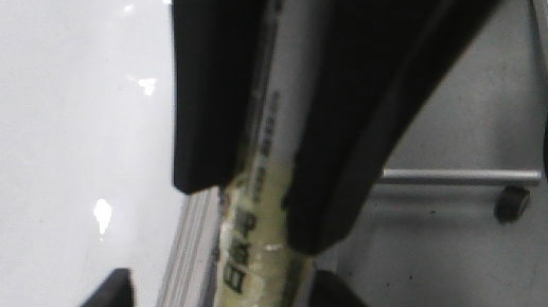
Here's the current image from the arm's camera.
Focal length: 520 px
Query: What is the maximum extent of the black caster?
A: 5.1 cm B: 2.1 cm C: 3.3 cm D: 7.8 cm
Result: D
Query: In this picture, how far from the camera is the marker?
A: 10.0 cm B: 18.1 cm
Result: A
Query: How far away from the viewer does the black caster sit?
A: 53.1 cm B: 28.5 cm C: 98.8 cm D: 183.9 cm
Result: C
